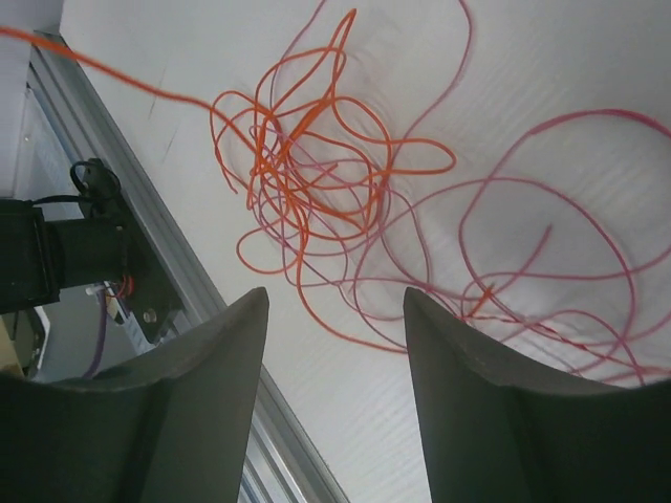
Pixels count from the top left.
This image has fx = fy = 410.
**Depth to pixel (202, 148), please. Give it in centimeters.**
31.3 cm

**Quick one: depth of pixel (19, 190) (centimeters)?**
61.3 cm

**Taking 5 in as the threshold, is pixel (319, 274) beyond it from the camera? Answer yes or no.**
Yes

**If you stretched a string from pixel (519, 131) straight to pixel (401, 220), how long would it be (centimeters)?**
7.0 cm

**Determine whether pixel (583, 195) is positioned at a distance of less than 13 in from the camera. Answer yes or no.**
Yes

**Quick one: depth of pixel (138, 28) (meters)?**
0.348 m

